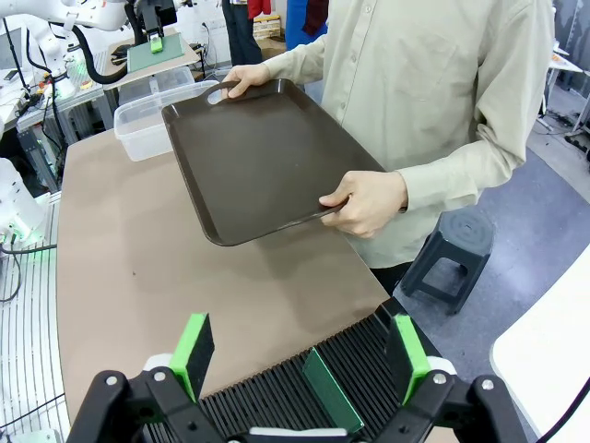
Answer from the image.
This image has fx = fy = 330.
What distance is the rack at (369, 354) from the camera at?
about 47.7 centimeters
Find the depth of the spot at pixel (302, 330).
about 52.1 centimeters
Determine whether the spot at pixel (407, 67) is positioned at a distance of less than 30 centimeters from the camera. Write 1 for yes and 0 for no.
0
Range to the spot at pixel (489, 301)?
about 149.2 centimeters
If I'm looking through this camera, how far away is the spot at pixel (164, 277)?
about 58.3 centimeters
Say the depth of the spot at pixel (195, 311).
about 53.8 centimeters
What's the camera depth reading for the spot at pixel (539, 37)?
about 31.4 centimeters
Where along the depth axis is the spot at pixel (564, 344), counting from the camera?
about 47.3 centimeters
